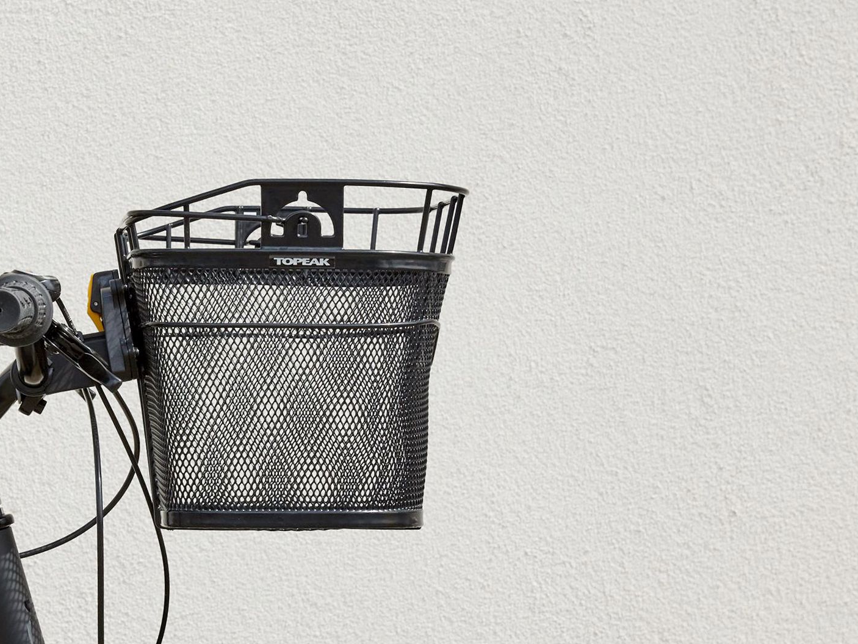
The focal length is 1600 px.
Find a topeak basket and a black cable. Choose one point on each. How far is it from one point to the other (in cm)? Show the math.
Topeak basket: at (289, 348), depth ≈ 114.6 cm
Black cable: at (99, 574), depth ≈ 130.5 cm
Offset across the image ≈ 22.9 cm
Depth offset = 130.5 − 114.6 = 15.9 cm
Total distance = √(offset across the image² + depth offset²) = √(22.9² + 15.9²) = 27.9 cm
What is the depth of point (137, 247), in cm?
115.9
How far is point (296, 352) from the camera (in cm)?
114.8
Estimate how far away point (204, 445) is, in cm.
117.0
